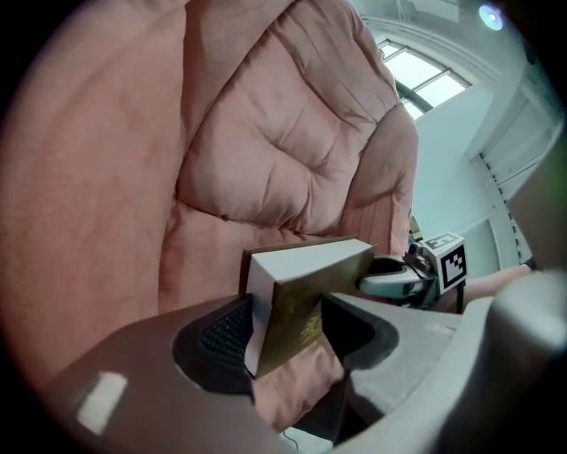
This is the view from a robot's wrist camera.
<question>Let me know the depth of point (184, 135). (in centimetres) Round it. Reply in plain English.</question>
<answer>10 cm, roughly.</answer>
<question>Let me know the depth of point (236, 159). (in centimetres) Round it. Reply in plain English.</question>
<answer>16 cm, roughly.</answer>
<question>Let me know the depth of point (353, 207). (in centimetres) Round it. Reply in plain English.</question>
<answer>33 cm, roughly.</answer>
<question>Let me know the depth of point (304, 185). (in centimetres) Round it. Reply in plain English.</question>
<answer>26 cm, roughly.</answer>
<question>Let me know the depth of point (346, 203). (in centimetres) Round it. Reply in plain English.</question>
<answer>33 cm, roughly.</answer>
